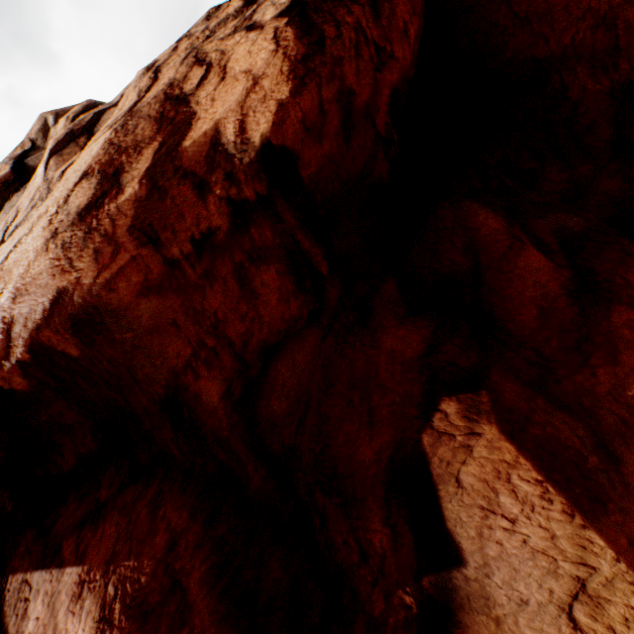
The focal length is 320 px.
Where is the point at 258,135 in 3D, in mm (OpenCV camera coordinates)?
(-558, -1721, 3002)

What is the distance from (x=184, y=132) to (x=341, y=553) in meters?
4.40

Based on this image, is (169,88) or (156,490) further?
(169,88)

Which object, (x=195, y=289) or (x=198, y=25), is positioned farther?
(x=198, y=25)

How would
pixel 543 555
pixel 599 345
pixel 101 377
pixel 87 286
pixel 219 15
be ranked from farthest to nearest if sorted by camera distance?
pixel 219 15 > pixel 101 377 > pixel 87 286 > pixel 599 345 > pixel 543 555

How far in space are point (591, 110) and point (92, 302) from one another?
618 centimetres

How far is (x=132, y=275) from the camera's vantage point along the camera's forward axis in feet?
9.77

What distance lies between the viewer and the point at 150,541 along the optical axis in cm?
283

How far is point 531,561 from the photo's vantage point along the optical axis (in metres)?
2.10

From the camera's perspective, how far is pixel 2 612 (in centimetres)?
290

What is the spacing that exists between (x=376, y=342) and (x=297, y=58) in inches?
116

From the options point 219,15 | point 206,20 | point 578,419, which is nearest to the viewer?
point 578,419

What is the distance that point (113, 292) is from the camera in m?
2.97

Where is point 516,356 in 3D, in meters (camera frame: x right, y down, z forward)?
(1.69, 0.33, 2.68)

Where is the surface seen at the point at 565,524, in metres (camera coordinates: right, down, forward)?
(1.57, 1.31, 2.00)

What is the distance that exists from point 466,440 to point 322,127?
3.06m

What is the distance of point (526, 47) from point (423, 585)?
6461 millimetres

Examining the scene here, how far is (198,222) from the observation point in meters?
2.99

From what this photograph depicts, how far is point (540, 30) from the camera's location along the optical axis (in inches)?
172

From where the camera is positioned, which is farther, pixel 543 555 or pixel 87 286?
pixel 87 286

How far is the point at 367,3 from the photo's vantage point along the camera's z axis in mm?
3350

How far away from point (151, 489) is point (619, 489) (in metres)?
3.88

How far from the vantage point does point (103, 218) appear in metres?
3.13
